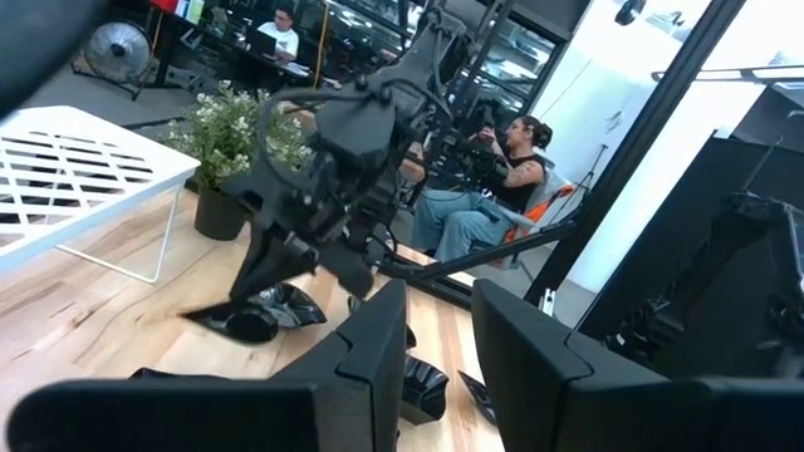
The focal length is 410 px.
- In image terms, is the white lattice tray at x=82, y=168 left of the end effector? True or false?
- true
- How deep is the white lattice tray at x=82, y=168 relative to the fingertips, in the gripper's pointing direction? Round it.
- 24 cm
